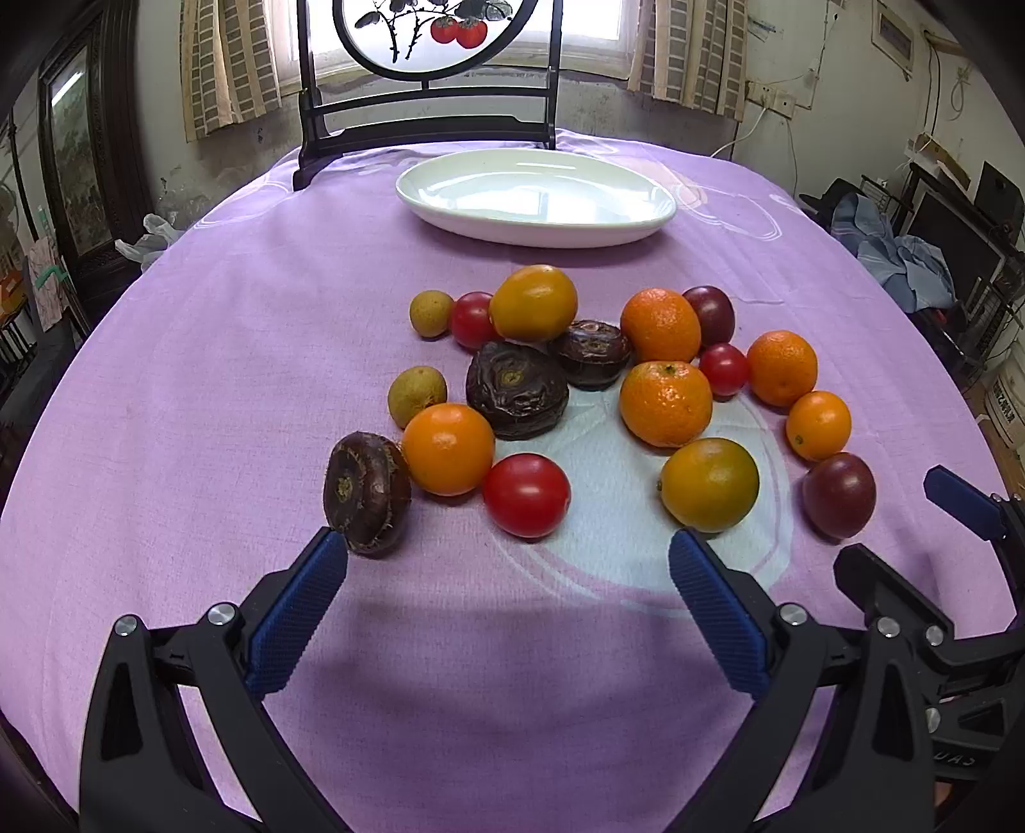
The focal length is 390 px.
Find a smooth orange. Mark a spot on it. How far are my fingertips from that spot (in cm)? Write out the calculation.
Where the fingertips would meet: at (506, 525), depth ≈ 13.1 cm
Smooth orange: at (449, 449), depth ≈ 13.4 cm
Ahead = object depth - fingertip depth = 13.4 - 13.1 = 0.3 cm
Right of the fingertips ≈ -2.0 cm
Down from the fingertips ≈ -2.5 cm
Distance = √(ahead² + right² + down²) = √(0.3² + (-2.0)² + (-2.5)²) = 3.2 cm
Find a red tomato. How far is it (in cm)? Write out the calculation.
Pixel: (527, 495)
Edge pixels: (485, 474), (565, 514)
Apparent size = √((565 - 485)² + (514 - 474)²) = 89 px
Physical size ≈ 3.1 cm
Depth = focal length · physical size / apparent size = 390 · 3.1 / 89 = 13.6 cm
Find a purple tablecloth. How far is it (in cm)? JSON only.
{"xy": [193, 385], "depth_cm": 18.6}
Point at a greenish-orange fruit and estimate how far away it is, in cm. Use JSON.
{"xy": [710, 486], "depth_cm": 12.6}
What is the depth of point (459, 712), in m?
0.10
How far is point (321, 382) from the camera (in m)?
0.19
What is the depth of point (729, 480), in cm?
12.5
